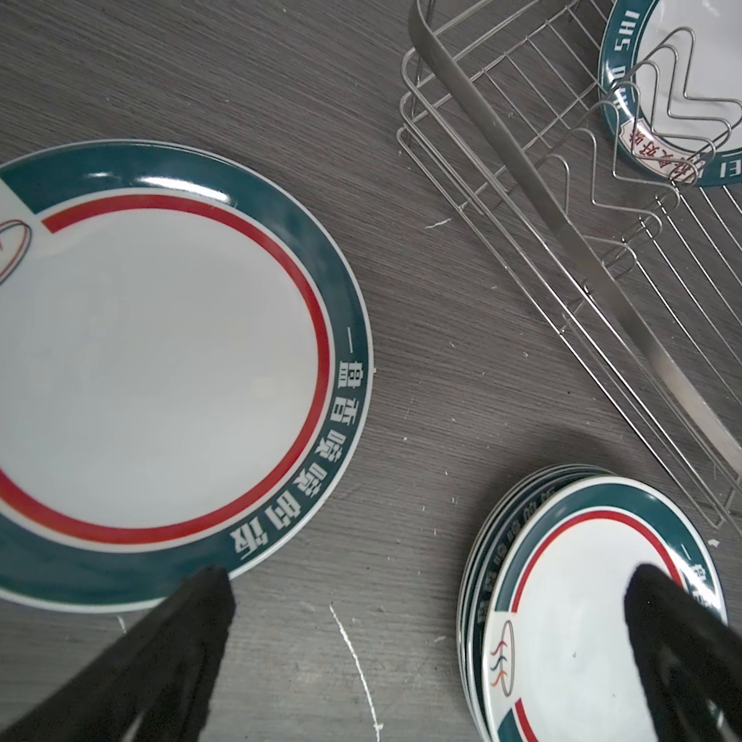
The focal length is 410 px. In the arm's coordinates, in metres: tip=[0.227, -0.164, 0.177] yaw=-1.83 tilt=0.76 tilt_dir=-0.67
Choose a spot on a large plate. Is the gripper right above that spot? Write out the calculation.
Large plate: pixel (106, 372)
Where the gripper would land: (317, 509)
Error right in the picture ≈ -0.107 m
Error up in the picture ≈ 0.066 m
Picture right, in the arm's axes = (cos(yaw), sin(yaw)) = (cos(-1.83), sin(-1.83)) = (-0.256, -0.967)
Picture up, in the arm's axes = (-sin(yaw), cos(yaw)) = (0.967, -0.256)
Move = error right * picture right + error up * picture up = -0.107 * (-0.256, -0.967) + 0.066 * (0.967, -0.256) = (0.091, 0.087) m
Target = tip + move = (0.227, -0.164) + (0.091, 0.087) = (0.318, -0.077) m
Length of the move = sqrt(0.091^2 + 0.087^2) = 0.126 m
Lined up (within 0.02 m)? 0.126 >= 0.02, so no
